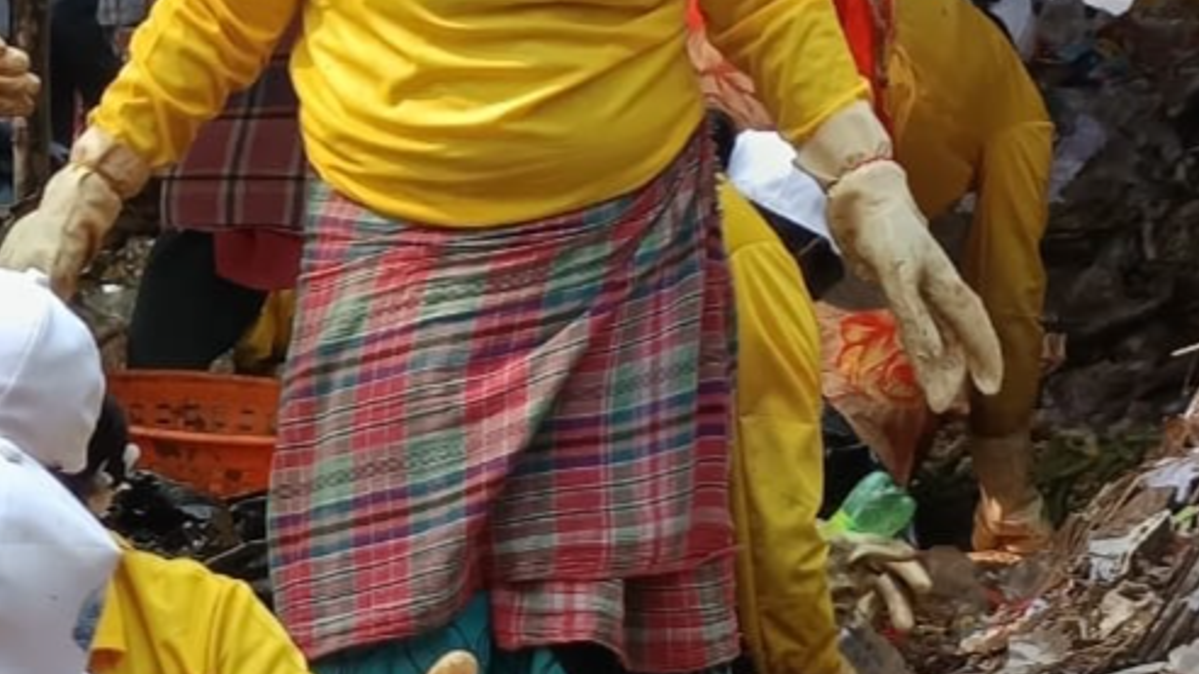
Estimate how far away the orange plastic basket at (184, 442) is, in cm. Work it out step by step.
Edge pixels: (110, 390), (279, 390)
Physical span ≈ 30.5 cm
Span in the image = 279 − 110 = 169 px
Focal length ≈ 3420 px
Depth = focal length × physical span / span in the image = 3420 × 30.5 / 169 = 617.2 cm
